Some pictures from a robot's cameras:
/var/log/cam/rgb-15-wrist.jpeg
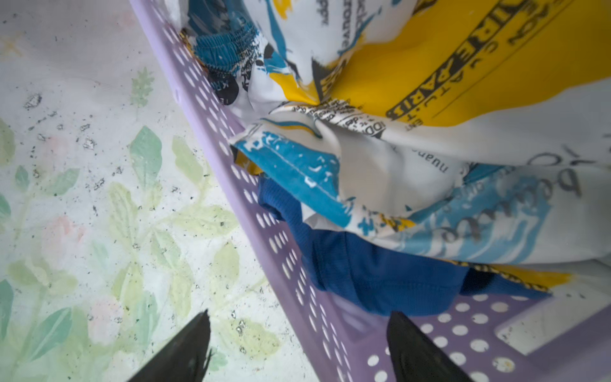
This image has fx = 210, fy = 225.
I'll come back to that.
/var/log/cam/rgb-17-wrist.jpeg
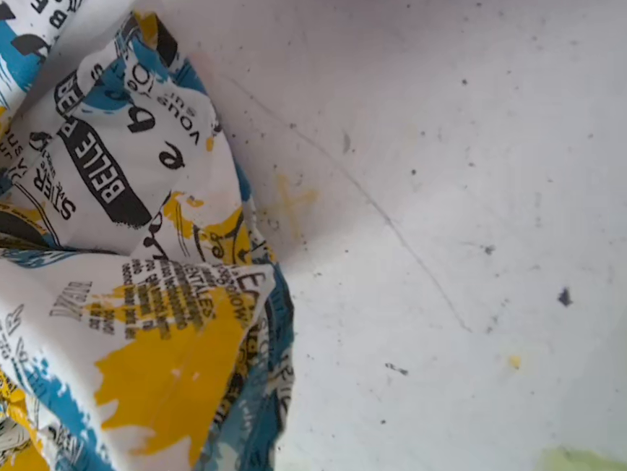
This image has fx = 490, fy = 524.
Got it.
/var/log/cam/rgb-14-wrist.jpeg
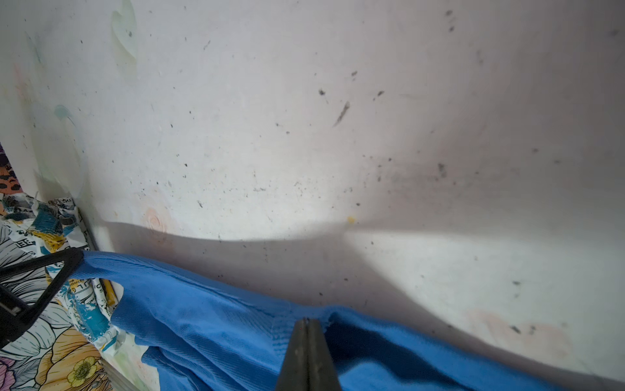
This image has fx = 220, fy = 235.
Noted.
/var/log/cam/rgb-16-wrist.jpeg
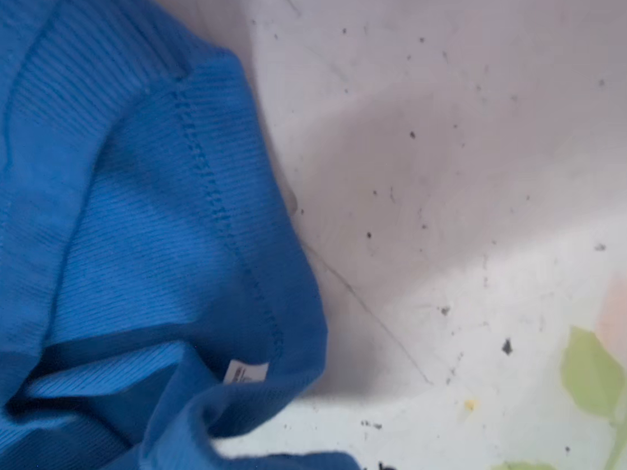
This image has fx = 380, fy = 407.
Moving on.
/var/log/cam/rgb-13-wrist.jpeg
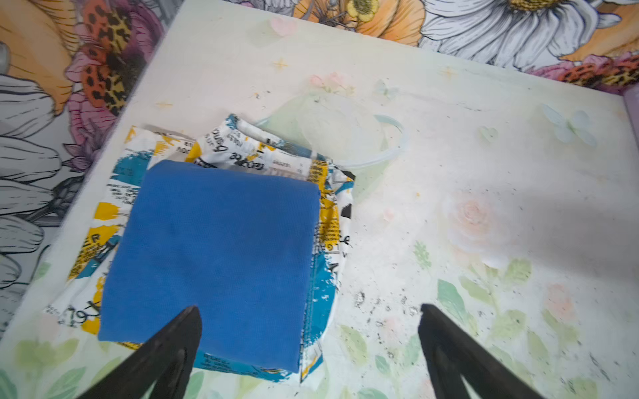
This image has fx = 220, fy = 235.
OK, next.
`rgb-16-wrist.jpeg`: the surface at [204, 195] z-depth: 11.8 centimeters
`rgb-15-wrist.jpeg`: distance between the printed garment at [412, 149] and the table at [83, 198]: 27.0 centimeters
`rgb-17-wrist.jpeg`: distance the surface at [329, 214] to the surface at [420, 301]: 4.5 centimeters
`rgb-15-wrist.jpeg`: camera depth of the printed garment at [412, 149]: 11.0 centimeters
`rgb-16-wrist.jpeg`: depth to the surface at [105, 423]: 15.2 centimeters
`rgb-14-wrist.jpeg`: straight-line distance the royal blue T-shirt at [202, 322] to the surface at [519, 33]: 25.9 centimeters
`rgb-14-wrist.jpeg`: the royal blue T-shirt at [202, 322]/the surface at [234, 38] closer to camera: the surface at [234, 38]
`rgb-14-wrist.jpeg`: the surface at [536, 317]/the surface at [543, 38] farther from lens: the surface at [536, 317]
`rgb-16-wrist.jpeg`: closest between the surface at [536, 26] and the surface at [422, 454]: the surface at [536, 26]
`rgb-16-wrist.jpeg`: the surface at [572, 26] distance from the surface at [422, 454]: 14.3 centimeters
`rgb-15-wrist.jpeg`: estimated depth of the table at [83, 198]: 19.4 centimeters
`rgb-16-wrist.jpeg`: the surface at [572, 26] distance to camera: 9.3 centimeters
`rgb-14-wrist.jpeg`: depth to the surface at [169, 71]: 15.4 centimeters
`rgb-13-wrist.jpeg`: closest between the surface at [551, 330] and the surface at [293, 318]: the surface at [293, 318]
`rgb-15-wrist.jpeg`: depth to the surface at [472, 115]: 9.7 centimeters
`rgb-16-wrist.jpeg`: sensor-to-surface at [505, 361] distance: 12.2 centimeters
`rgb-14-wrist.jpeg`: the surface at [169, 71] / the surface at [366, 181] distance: 15.5 centimeters
